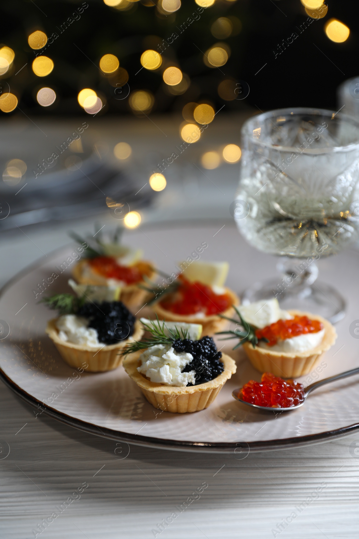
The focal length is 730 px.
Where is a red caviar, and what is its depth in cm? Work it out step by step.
Pixel: (195, 299)
Edges: (160, 302), (231, 301)
Size in pixels = sqrt((231 - 160)^2 + (302 - 301)^2) = 71 px
Actual size ≈ 4.0 cm
Distance = focal length * actual size / size in pixels = 730 * 4.0 / 71 = 41.1 cm
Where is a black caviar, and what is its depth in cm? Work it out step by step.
Pixel: (108, 321)
Edges: (80, 307), (133, 332)
Size in pixels = sqrt((133 - 80)^2 + (332 - 307)^2) = 59 px
Actual size ≈ 3.0 cm
Distance = focal length * actual size / size in pixels = 730 * 3.0 / 59 = 37.1 cm
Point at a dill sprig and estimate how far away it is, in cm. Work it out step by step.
Pixel: (155, 337)
Edges: (120, 352), (186, 329)
Size in pixels = sqrt((186 - 120)^2 + (352 - 329)^2) = 70 px
Actual size ≈ 3.3 cm
Distance = focal length * actual size / size in pixels = 730 * 3.3 / 70 = 34.4 cm
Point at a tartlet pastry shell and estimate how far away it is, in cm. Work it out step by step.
Pixel: (179, 393)
Edges: (128, 375), (220, 390)
Size in pixels = sqrt((220 - 128)^2 + (390 - 375)^2) = 93 px
Actual size ≈ 4.2 cm
Distance = focal length * actual size / size in pixels = 730 * 4.2 / 93 = 33.0 cm
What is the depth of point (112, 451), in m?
0.320
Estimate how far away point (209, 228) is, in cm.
50.3
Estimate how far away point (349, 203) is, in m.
0.386
